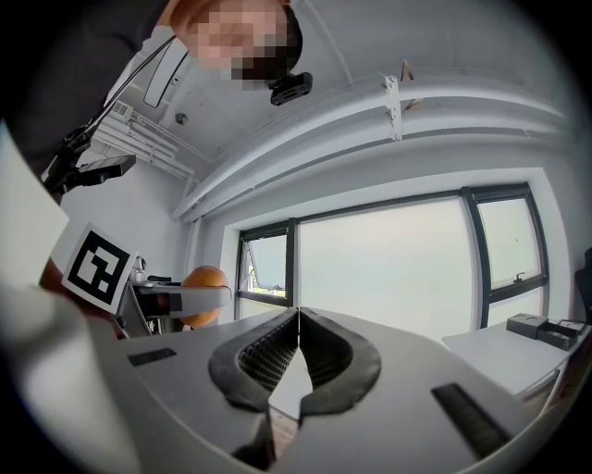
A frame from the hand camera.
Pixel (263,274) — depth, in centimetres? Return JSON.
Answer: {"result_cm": 185.6}
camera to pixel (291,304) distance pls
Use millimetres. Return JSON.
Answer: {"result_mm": 1239}
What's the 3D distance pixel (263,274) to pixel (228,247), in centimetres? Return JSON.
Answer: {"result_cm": 59.7}
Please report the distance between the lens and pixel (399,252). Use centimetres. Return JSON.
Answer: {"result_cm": 98.0}
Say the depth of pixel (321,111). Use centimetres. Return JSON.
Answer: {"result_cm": 60.3}
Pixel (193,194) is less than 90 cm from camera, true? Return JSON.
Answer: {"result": false}
